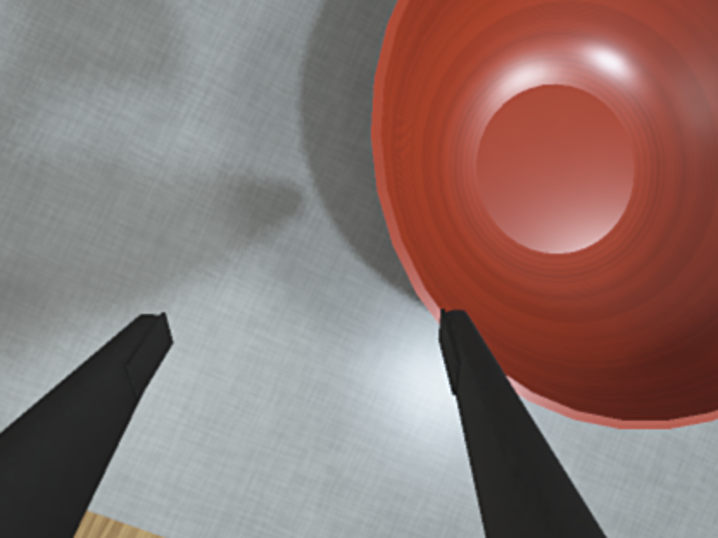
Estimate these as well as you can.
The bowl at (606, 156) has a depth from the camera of 204 mm.
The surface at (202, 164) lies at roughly 188 mm from the camera.
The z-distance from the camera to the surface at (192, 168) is 188 mm.
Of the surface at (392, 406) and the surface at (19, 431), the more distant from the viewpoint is the surface at (392, 406).
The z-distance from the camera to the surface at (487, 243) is 197 mm.
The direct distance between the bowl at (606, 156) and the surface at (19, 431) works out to 232 mm.
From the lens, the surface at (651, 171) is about 205 mm away.
